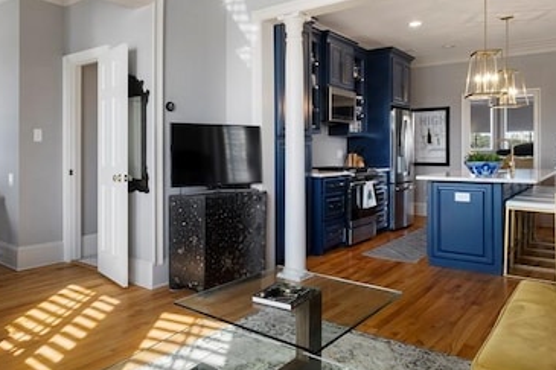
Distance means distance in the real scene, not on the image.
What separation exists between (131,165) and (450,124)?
6.10 m

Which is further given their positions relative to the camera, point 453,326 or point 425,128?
point 425,128

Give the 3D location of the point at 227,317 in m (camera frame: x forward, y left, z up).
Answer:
(2.08, 0.24, -0.60)

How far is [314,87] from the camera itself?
5.58m

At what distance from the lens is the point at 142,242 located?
3.93m

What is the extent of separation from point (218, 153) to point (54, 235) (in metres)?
2.09

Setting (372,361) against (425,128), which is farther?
(425,128)

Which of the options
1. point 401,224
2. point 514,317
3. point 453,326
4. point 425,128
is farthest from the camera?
point 425,128

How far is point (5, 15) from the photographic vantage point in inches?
164

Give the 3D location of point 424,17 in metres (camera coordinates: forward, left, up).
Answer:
(5.56, -1.76, 2.08)

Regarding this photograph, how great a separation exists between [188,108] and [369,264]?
98.9 inches

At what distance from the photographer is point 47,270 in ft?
13.9

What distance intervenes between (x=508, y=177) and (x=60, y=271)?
4.78 meters

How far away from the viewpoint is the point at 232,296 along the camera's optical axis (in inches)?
93.1

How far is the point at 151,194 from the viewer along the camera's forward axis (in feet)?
12.5

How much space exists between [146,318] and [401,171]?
5.02 meters

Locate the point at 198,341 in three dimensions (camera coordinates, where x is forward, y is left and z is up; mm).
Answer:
(2653, 483, -920)

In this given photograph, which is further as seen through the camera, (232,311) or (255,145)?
(255,145)

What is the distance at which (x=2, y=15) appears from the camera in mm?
4197

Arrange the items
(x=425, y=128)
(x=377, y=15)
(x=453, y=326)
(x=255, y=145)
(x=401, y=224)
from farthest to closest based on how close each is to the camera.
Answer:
(x=425, y=128) > (x=401, y=224) > (x=377, y=15) > (x=255, y=145) > (x=453, y=326)

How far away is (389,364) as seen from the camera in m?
2.65

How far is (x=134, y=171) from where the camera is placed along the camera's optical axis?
388 cm

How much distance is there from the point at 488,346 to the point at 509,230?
3.11 meters
